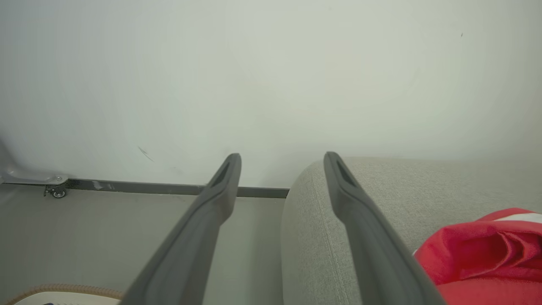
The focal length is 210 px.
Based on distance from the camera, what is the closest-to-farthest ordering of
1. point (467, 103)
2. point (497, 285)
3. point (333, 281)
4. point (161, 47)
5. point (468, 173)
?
point (497, 285), point (333, 281), point (468, 173), point (161, 47), point (467, 103)

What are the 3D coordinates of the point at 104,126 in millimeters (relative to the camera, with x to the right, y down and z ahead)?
(-524, -134, 649)

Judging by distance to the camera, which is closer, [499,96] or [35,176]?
[499,96]

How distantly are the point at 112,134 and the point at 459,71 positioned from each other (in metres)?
1.04

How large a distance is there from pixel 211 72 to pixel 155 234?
0.53m

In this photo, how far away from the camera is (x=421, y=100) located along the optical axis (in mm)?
600

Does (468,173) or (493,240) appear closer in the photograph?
(493,240)

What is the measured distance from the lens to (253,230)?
0.72 meters

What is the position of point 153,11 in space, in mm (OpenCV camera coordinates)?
(-277, -372, 483)

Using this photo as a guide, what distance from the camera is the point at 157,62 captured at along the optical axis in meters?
0.55

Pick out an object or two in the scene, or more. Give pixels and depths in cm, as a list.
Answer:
- small caster wheel (56, 194): 72.6 cm

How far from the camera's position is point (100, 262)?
1.872 feet

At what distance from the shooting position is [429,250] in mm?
203

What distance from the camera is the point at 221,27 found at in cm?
50.3

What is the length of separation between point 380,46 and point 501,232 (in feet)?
1.67

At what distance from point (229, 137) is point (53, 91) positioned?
52.7 centimetres

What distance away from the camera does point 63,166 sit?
0.73 m

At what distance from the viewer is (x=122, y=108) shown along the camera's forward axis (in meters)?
0.62
